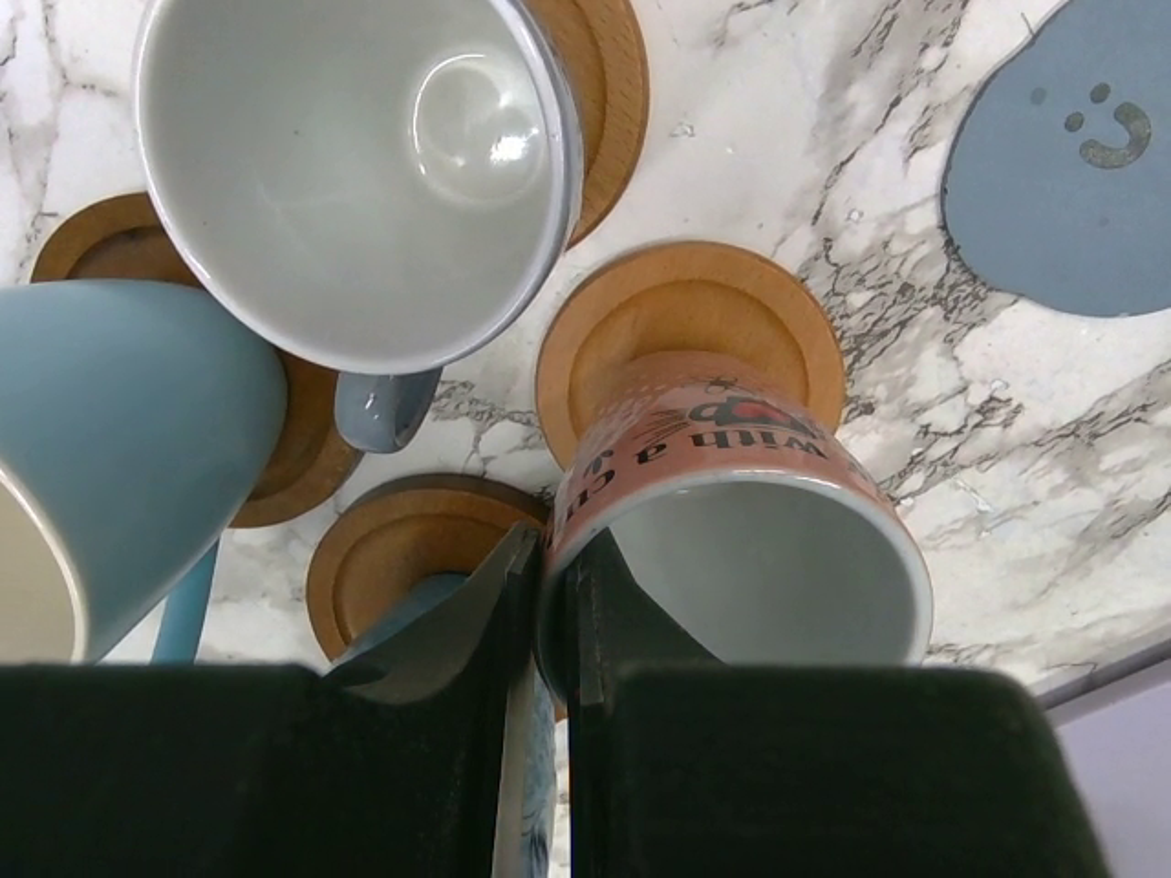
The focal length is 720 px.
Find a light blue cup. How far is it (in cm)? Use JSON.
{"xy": [108, 458], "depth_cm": 14.0}
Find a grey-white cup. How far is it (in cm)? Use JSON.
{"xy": [346, 165], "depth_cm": 15.3}
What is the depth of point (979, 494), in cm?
22.1
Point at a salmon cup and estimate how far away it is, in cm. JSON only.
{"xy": [734, 529], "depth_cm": 17.8}
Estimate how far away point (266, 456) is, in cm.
21.1
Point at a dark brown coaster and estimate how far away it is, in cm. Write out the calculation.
Pixel: (394, 538)
Edges: (376, 486), (433, 576)
Span in the image = sqrt((433 - 376)^2 + (576 - 486)^2) = 107 px
Physical span: about 3.7 cm
Distance from the camera = focal length * physical span / span in the image = 720 * 3.7 / 107 = 24.9 cm
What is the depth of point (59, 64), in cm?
19.9
